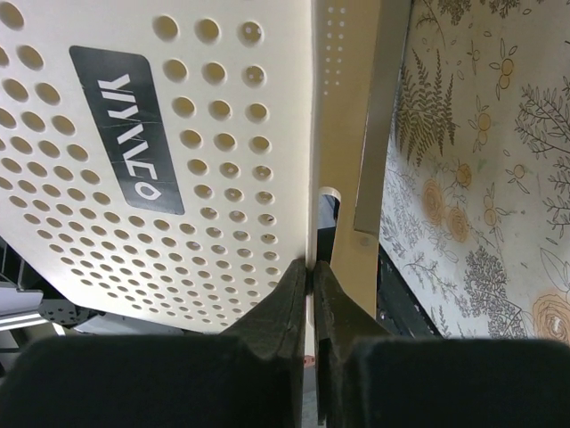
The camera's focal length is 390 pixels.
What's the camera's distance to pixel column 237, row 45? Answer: 10.3 cm
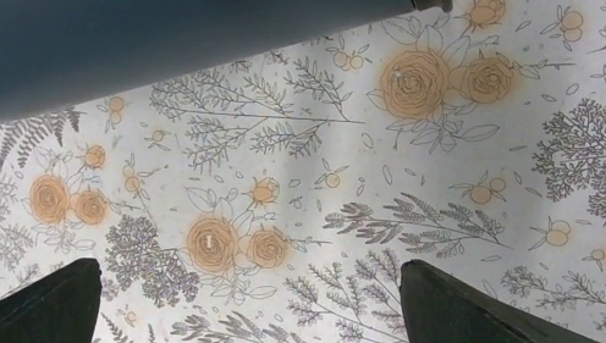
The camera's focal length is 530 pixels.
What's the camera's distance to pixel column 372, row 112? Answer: 34.0 cm
